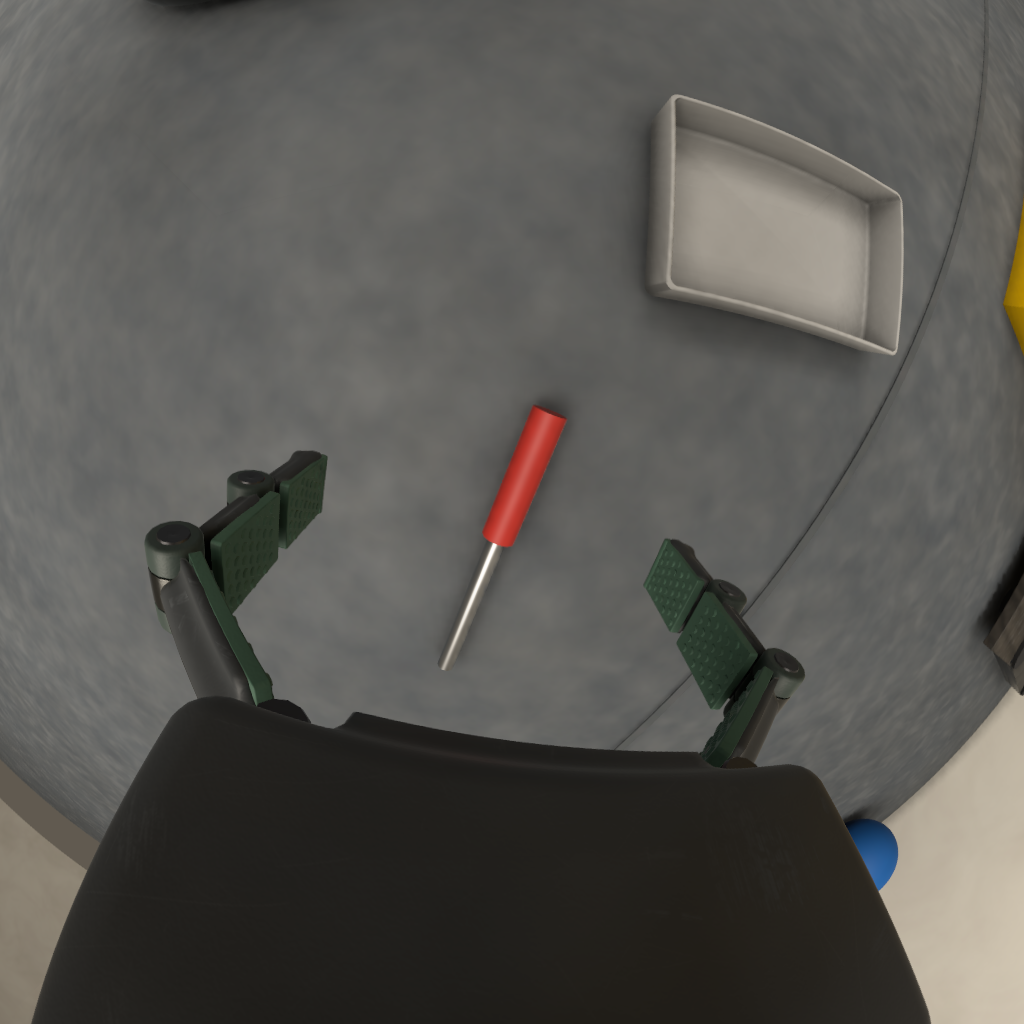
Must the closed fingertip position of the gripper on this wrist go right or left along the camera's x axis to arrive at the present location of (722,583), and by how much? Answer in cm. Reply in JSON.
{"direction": "right", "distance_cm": 8.2}

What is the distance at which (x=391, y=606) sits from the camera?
0.398 metres

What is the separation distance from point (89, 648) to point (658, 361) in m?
0.852

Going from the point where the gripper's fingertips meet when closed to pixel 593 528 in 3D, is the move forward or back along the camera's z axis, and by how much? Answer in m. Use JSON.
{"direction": "forward", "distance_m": 0.202}

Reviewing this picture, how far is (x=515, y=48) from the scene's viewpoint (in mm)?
210

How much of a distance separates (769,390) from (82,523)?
2.504 ft

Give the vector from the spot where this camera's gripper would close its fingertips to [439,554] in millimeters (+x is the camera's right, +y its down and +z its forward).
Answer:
(-57, 32, 207)

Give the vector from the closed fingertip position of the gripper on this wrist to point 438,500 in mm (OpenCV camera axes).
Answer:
(-54, -15, 188)

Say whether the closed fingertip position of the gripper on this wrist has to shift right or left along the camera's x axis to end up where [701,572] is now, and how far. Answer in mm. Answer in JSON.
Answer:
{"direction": "right", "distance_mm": 76}

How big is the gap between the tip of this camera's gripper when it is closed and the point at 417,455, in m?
0.193

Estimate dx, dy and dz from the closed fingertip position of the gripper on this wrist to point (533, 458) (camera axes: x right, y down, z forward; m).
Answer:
(0.022, -0.044, 0.148)

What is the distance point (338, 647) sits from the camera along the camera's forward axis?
41.7 cm

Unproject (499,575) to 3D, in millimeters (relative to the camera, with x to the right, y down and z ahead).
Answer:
(-11, 57, 387)

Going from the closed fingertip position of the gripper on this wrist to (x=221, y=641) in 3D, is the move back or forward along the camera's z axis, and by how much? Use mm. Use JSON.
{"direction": "back", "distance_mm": 106}

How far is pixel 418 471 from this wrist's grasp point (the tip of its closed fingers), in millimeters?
195

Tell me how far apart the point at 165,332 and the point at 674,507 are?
0.491 m

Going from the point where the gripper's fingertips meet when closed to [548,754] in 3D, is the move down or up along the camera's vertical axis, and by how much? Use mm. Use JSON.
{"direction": "down", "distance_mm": 27}

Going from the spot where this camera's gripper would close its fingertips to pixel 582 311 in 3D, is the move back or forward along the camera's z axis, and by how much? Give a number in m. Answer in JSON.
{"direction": "forward", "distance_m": 0.133}

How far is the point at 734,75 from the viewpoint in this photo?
0.210 m

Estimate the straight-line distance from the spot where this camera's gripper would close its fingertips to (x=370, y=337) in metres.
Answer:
0.219
